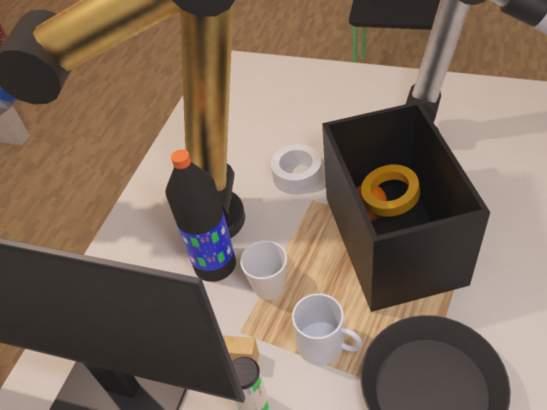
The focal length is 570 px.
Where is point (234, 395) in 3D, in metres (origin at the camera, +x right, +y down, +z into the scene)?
(-0.055, 0.271, 0.812)

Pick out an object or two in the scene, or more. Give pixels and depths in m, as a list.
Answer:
- can (251,385): 0.861 m
- cup (265,265): 1.125 m
- mug (321,323): 1.057 m

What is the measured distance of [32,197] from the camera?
272.3 cm

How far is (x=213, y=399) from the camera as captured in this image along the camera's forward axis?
990mm

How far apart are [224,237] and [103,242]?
32.2 centimetres

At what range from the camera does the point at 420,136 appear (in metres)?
1.126

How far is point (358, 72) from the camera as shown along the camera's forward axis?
1545mm

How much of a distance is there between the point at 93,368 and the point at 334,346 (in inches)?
15.63

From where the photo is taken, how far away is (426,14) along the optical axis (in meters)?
2.569

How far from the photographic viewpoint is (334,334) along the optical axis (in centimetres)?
94.1

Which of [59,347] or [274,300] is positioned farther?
[274,300]

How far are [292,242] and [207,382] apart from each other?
44.6 centimetres

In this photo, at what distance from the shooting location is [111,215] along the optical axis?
129.9 centimetres

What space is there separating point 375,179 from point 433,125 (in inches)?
6.21

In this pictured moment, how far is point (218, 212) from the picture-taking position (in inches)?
40.58

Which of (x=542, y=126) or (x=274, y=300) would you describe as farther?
(x=542, y=126)

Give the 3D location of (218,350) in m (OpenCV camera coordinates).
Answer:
(-0.067, 0.179, 0.706)
